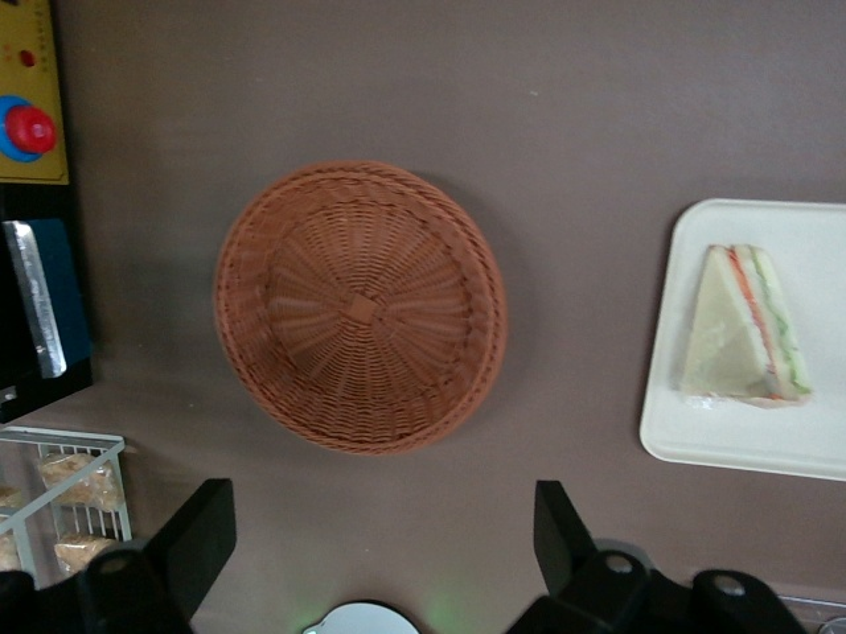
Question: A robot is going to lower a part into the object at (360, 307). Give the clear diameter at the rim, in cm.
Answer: 27.4

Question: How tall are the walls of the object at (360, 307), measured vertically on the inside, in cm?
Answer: 4.3

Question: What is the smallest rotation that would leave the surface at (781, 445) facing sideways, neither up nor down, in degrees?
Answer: 89

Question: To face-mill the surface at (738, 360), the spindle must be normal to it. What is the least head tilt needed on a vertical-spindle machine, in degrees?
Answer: 14

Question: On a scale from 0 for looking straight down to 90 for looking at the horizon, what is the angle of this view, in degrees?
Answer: 18

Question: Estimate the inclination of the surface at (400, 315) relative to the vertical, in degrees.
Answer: 89

